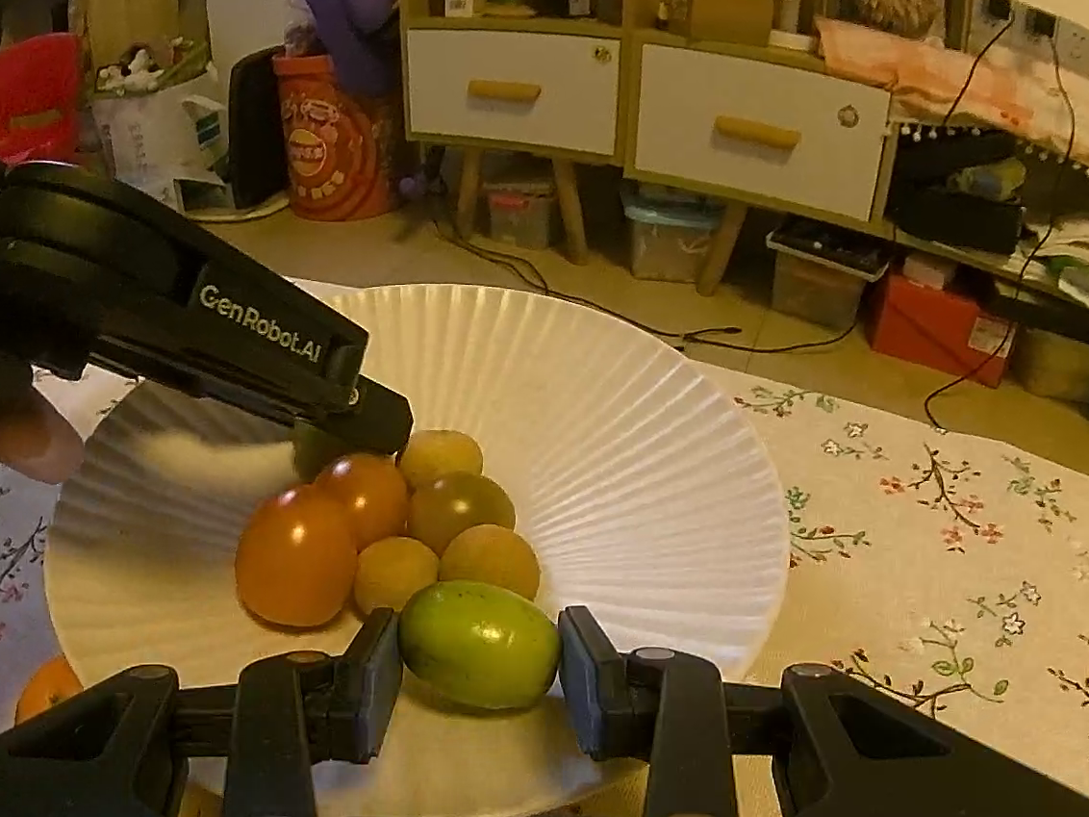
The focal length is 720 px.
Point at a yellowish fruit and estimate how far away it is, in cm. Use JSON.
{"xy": [486, 553], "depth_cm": 18.6}
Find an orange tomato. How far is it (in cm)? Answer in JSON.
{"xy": [293, 562], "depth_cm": 17.7}
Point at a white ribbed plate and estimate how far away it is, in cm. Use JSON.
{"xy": [641, 484], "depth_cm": 21.9}
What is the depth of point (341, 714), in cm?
9.3
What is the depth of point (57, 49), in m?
1.211
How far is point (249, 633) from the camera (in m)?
0.182
